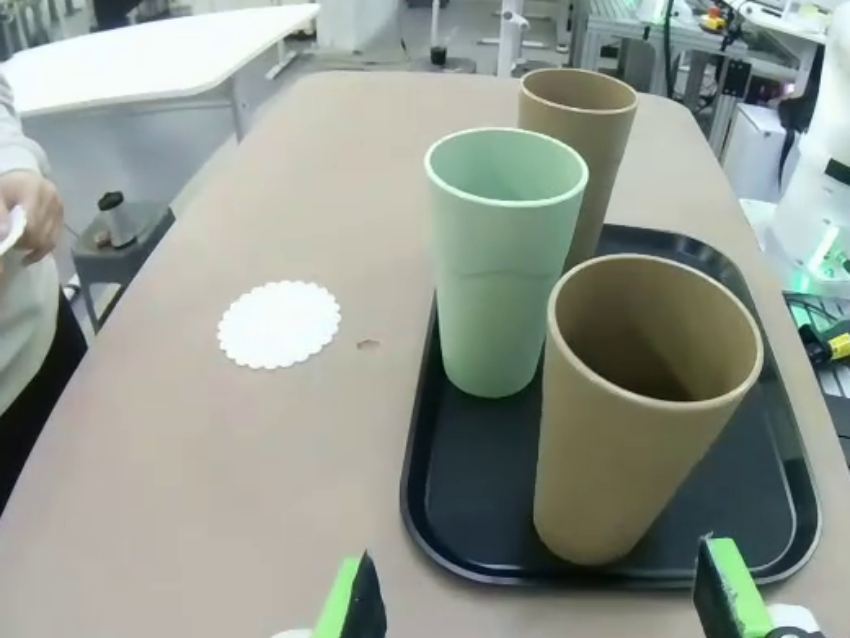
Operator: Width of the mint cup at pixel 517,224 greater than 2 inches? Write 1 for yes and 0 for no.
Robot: 1
